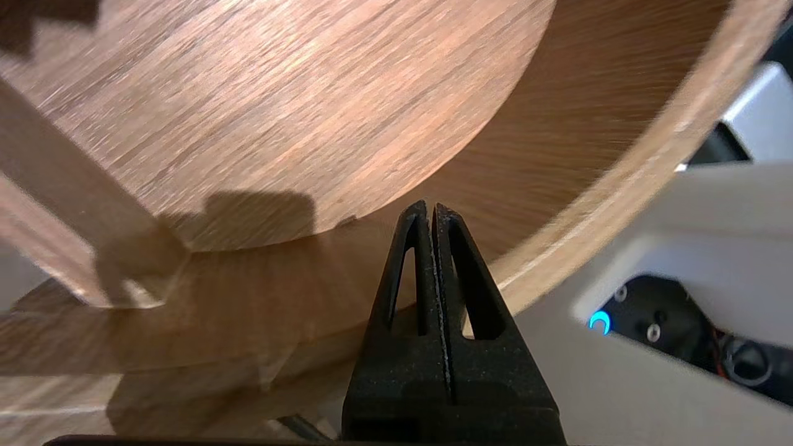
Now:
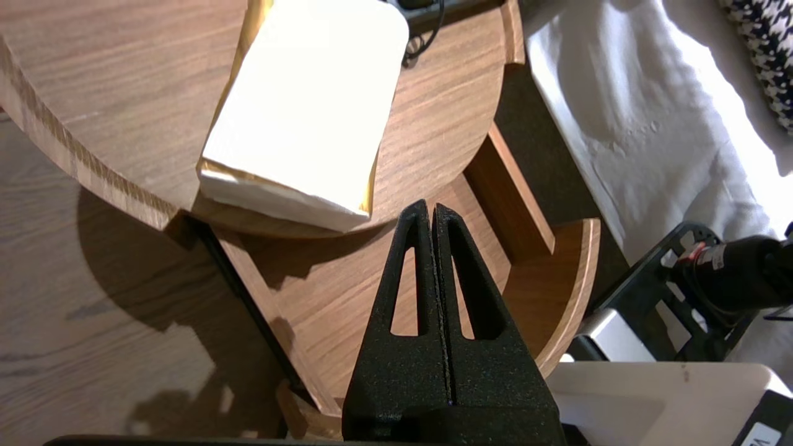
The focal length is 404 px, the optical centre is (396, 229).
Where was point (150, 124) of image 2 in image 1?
out of view
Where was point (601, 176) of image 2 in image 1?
out of view
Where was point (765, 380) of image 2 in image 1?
out of view
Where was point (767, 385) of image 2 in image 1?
out of view
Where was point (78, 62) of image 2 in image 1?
out of view
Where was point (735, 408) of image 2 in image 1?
out of view
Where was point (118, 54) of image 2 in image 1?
out of view
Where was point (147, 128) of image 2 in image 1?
out of view
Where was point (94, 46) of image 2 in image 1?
out of view
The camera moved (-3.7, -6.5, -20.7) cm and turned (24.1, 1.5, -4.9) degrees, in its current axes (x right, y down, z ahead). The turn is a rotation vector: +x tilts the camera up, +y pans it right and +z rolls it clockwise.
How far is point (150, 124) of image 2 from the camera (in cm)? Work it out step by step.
Match in image 1: out of view, so can't triangulate
Estimated depth ≈ 25.5 cm
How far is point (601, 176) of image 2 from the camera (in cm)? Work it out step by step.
Match in image 1: out of view, so can't triangulate
Estimated depth ≈ 68.9 cm
